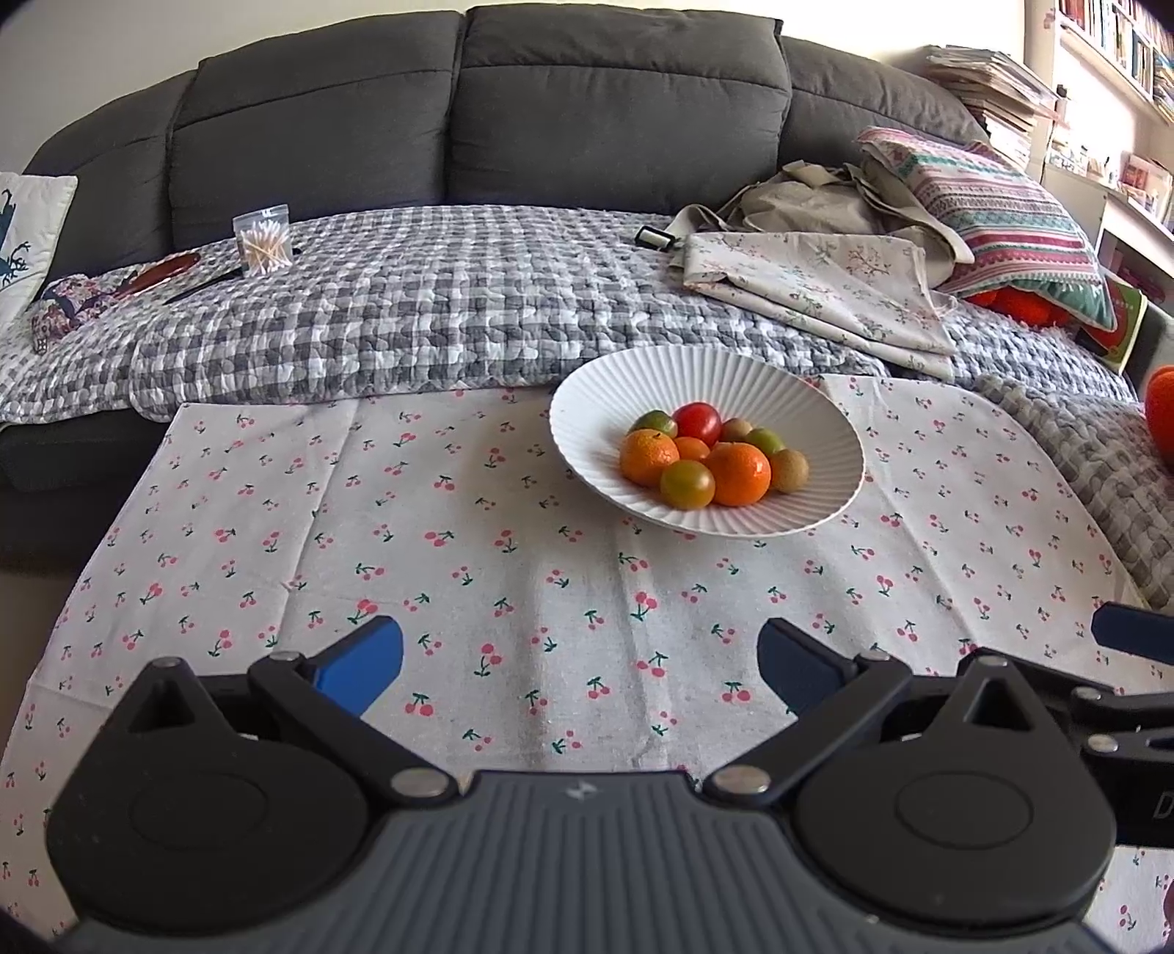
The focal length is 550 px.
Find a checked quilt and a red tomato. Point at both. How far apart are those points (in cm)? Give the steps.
Checked quilt: at (441, 309), depth ≈ 44.9 cm
Red tomato: at (698, 423), depth ≈ 36.8 cm
Difference across the image ≈ 23.1 cm
Depth difference = 44.9 - 36.8 = 8.1 cm
Distance = √(difference across the image² + depth difference²) = √(23.1² + 8.1²) = 24.5 cm
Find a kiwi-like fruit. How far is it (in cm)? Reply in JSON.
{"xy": [789, 470], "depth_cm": 32.5}
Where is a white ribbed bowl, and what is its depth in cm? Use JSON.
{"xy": [617, 382], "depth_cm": 41.0}
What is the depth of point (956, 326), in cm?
52.2
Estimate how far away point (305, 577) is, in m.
0.294
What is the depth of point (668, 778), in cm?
6.1
